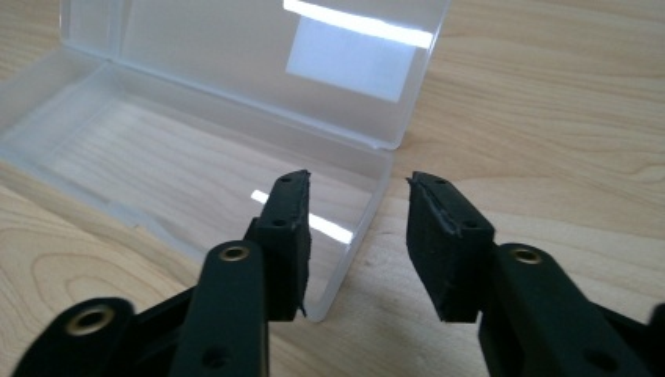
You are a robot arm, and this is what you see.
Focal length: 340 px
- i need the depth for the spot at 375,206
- approx. 15.0 cm
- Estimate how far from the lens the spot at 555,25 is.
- approx. 21.5 cm
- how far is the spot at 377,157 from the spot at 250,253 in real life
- approx. 10.5 cm
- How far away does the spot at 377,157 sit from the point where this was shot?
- approx. 16.5 cm
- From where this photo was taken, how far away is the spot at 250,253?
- approx. 7.1 cm
